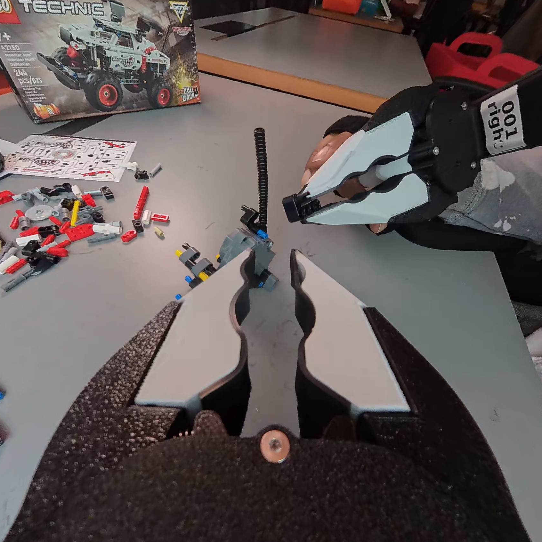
3D dist the grey assembly seen at (248, 252) to the surface at (439, 61) (centimeters): 117
camera range to the surface at (249, 82) (centimeters): 61
the grey assembly seen at (248, 252) camera range (centimeters): 13
range to the surface at (438, 301) (centimeters): 25
